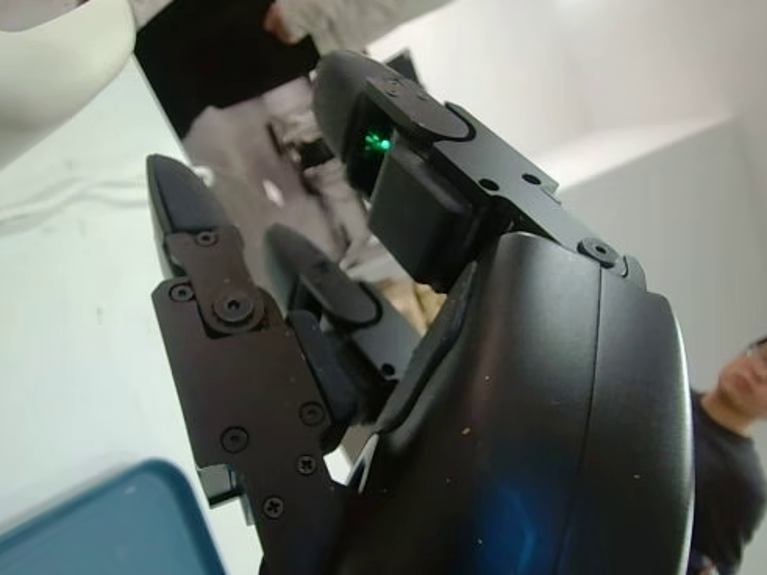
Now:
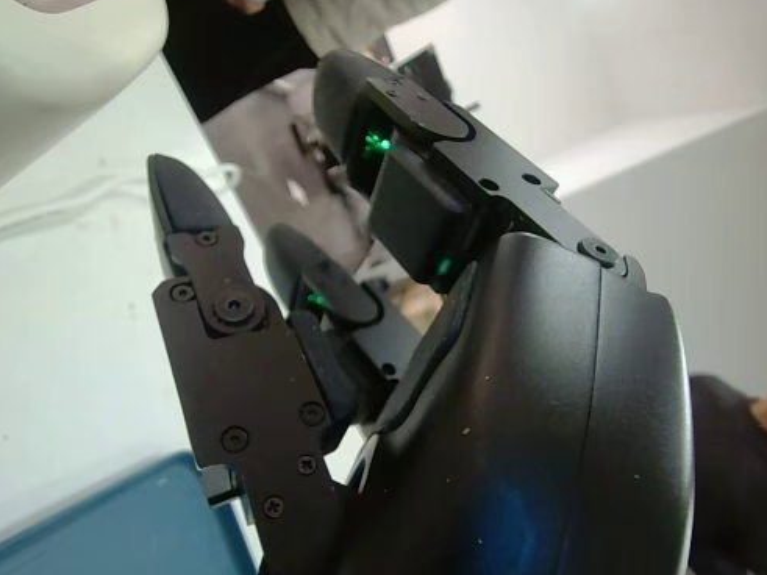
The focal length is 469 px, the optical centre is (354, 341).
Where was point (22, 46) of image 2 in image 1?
out of view
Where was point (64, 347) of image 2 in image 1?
[30, 354]
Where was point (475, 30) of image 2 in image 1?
[451, 35]
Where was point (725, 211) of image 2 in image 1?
[689, 218]
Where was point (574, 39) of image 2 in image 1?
[546, 47]
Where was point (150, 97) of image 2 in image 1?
[122, 99]
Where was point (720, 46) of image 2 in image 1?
[686, 57]
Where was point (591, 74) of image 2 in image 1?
[563, 82]
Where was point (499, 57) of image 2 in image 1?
[474, 62]
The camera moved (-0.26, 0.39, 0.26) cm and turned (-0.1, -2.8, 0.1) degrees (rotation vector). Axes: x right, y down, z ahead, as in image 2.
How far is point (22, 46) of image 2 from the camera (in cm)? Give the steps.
Match in image 1: out of view, so can't triangulate
Depth: about 8.4 cm
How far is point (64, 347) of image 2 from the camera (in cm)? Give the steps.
Match in image 1: (30, 354)
Lens distortion: small
Without the rotation = (30, 354) rotated by (0.1, 2.8, -0.1) degrees = (63, 353)
Parallax in y = 353 - 347 = 6 px, too small to triangulate
Depth: about 26.7 cm
